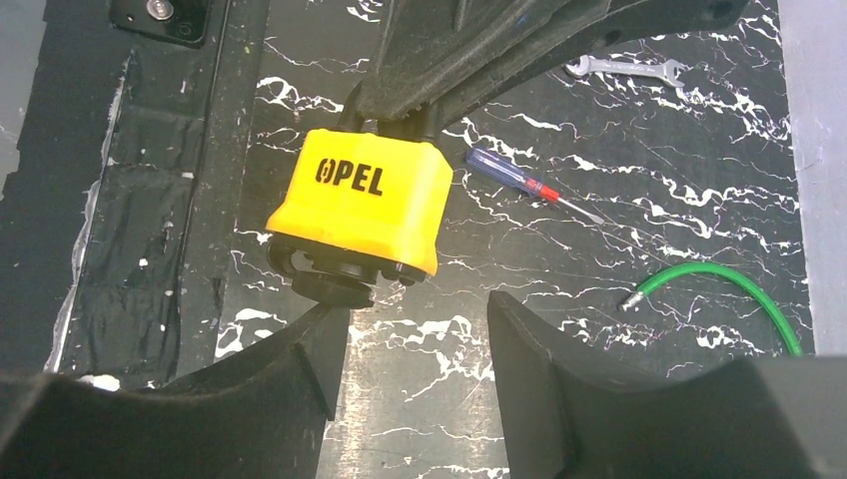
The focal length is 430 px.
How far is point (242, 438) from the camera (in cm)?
7.5
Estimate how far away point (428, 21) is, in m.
0.124
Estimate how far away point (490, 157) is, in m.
0.427
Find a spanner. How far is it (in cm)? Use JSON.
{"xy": [665, 70], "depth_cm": 54.1}
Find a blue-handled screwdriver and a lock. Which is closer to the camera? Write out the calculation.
Blue-handled screwdriver: at (483, 159), depth ~ 42.4 cm
Lock: at (357, 217), depth ~ 11.5 cm
Depths: 11.5 < 42.4
Closer: lock
